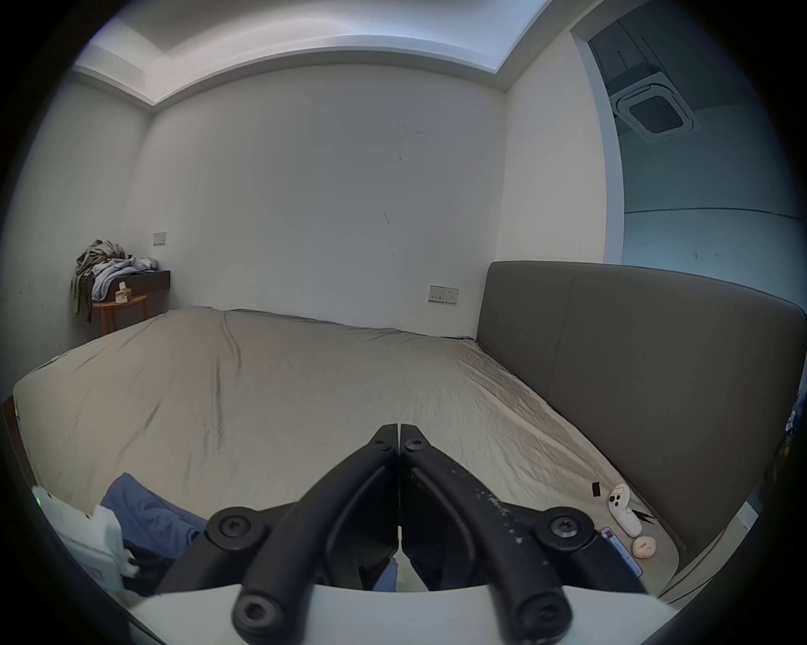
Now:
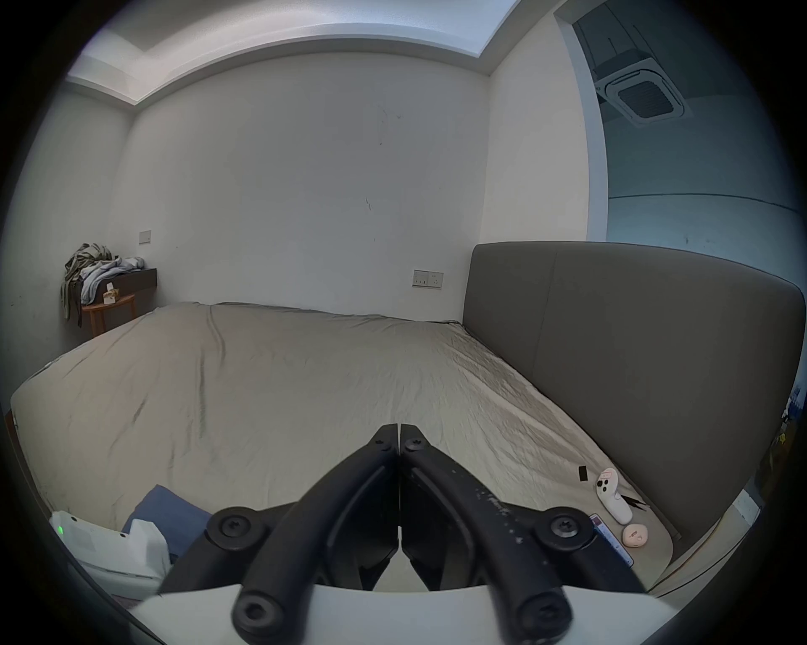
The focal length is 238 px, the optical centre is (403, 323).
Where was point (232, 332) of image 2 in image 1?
[247, 340]
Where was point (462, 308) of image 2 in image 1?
[476, 324]
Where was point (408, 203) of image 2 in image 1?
[426, 219]
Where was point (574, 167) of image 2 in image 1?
[592, 189]
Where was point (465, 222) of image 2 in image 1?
[481, 239]
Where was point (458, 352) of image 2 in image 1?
[473, 369]
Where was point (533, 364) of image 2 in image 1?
[548, 383]
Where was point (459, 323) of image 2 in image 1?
[473, 339]
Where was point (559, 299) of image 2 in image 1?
[575, 319]
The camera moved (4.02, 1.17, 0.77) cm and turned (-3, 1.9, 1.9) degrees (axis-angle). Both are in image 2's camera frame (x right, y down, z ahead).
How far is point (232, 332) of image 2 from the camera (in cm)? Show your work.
Same point in image 1: (247, 340)
Lens distortion: too large to triangulate
Estimated depth ≈ 87.5 cm
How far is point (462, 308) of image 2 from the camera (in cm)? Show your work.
Same point in image 1: (476, 324)
Lens distortion: small
Corrected for the turn = (476, 324) rotated by (3, -1.9, -1.9) degrees = (467, 309)
Disparity in x = 467 - 462 = 5 px, too small to triangulate
Estimated depth ≈ 145.0 cm
